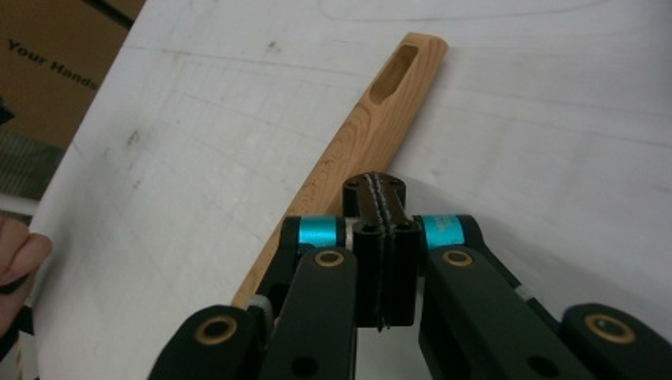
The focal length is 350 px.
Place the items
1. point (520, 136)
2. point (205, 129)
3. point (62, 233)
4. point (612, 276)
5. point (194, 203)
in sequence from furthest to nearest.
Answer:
point (62, 233) → point (205, 129) → point (194, 203) → point (520, 136) → point (612, 276)

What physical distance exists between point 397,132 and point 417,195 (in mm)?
22

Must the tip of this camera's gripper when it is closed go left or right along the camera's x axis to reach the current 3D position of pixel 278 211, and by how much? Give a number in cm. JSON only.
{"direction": "left", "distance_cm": 3.3}

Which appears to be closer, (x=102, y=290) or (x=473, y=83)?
(x=473, y=83)

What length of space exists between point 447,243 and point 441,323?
0.060 feet

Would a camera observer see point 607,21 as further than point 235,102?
No

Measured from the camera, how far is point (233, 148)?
0.180m

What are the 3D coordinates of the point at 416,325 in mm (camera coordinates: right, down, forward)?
(22, 37, 93)

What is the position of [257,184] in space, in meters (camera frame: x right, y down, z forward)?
(-0.036, -0.002, 0.157)

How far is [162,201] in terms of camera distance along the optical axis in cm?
20.9

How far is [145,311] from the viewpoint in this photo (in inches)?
7.13

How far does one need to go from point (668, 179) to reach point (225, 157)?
169 mm

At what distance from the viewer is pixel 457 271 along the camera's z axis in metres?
0.061

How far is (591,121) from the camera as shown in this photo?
84 mm

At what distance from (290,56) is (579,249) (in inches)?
5.87

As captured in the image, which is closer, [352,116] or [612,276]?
[612,276]

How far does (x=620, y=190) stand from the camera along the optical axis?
76 mm

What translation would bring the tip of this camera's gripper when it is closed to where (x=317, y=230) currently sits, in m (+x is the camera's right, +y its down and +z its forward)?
(-0.013, 0.003, -0.034)

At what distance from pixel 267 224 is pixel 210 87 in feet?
0.397

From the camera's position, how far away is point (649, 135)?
0.250 feet

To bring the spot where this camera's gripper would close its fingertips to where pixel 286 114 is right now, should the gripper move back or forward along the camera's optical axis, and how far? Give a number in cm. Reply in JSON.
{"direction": "forward", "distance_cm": 4.9}

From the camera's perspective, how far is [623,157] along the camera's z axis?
78 millimetres

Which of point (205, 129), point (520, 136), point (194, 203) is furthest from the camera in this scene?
point (205, 129)

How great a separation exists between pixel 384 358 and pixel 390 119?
72mm

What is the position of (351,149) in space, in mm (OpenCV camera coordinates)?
(5, -12, 105)

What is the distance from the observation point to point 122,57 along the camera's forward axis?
37.4 centimetres

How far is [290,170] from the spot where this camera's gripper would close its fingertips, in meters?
0.046
